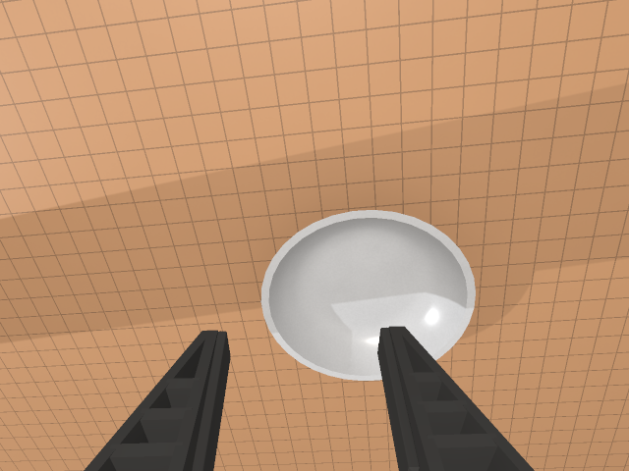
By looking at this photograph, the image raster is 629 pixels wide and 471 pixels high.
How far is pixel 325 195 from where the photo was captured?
0.171 m

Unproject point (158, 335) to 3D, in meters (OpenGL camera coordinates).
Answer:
(-0.072, -0.046, -0.209)

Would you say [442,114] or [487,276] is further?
[487,276]

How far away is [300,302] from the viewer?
18.8 centimetres

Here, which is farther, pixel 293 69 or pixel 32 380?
pixel 32 380

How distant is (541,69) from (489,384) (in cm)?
14.3

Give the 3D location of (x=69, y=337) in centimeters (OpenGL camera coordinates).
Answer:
(-11.6, -4.8, -21.2)

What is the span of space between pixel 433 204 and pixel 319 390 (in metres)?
0.111

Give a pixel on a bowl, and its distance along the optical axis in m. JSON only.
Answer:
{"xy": [366, 290], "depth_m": 0.187}

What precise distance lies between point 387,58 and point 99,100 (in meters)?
0.100

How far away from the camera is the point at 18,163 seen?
0.170 metres

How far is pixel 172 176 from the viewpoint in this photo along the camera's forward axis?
6.68 inches

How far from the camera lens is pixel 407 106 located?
0.153 meters

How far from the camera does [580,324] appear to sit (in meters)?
0.195

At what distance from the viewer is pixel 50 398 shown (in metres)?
0.234

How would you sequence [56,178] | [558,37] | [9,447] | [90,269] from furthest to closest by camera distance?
[9,447]
[90,269]
[56,178]
[558,37]

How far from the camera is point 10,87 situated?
0.156 m

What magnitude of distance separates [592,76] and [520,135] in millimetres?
27
